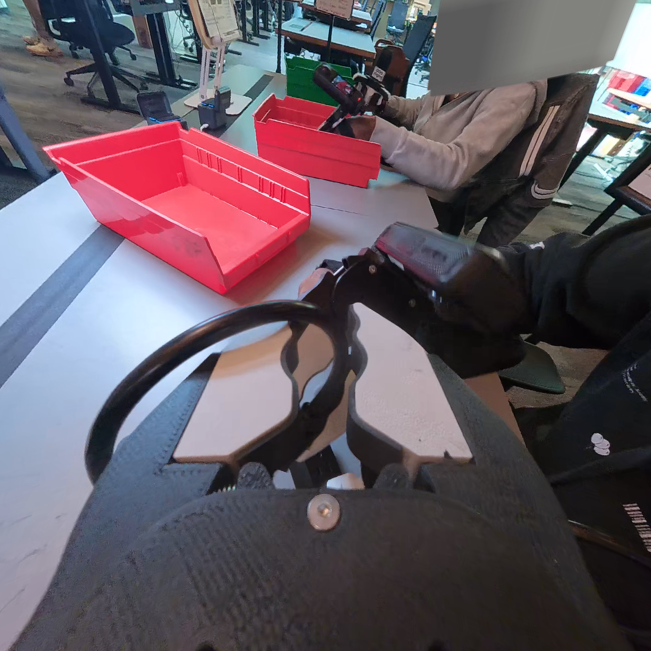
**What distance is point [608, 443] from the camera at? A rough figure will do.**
approx. 0.27 meters

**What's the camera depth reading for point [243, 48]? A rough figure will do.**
approx. 4.78 meters

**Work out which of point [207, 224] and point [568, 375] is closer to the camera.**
point [207, 224]

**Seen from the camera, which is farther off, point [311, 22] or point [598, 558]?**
point [311, 22]

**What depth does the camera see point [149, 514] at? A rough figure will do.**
approx. 0.05 meters

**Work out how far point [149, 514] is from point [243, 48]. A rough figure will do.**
approx. 6.94 meters

